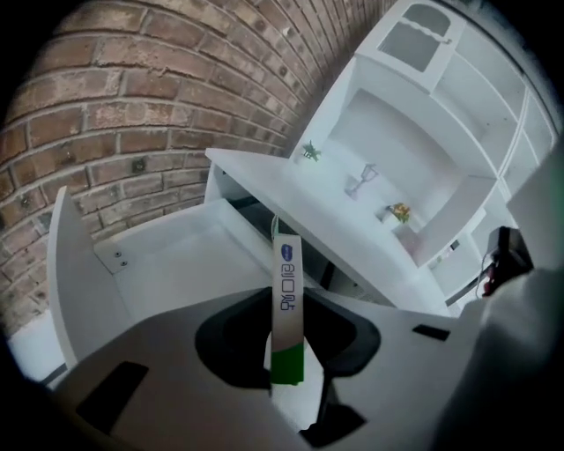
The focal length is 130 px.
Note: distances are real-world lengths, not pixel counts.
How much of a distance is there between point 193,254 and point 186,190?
0.782 feet

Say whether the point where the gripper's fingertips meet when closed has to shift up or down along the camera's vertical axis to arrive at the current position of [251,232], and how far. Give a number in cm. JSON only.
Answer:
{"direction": "up", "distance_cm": 3.7}

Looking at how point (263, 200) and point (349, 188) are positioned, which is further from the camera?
point (349, 188)

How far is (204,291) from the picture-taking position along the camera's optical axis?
0.221 meters

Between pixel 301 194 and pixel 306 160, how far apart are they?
0.291 meters

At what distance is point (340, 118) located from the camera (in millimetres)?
552

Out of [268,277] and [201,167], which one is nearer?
[268,277]

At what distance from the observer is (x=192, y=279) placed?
22.4 centimetres

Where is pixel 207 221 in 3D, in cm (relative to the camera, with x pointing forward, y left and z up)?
(30.7, 19.0, 0.9)

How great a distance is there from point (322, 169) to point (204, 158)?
0.554m

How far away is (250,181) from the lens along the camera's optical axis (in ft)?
0.681

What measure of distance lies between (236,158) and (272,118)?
0.334 meters

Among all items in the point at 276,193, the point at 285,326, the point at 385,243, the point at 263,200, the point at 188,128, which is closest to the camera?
the point at 285,326

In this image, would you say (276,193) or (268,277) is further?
(268,277)

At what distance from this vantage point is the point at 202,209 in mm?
273

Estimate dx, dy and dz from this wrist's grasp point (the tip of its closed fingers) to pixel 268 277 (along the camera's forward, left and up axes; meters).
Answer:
(0.195, 0.044, -0.071)

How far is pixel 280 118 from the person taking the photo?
46.6cm

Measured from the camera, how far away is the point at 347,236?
0.783ft

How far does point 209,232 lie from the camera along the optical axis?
1.033 feet

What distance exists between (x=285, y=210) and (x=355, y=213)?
0.318 m

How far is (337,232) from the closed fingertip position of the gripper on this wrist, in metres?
0.157

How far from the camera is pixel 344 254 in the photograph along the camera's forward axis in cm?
18.5

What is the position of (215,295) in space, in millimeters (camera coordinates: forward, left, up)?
(225, 132, -137)

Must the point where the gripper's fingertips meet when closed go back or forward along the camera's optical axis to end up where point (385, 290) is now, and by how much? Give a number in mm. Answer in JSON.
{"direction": "forward", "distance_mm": 61}

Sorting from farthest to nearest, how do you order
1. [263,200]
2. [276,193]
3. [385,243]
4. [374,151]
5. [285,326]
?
[374,151] > [385,243] > [276,193] > [263,200] > [285,326]

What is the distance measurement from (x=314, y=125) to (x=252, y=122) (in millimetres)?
227

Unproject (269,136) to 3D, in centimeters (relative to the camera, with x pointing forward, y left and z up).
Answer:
(49.8, 6.0, 37.6)
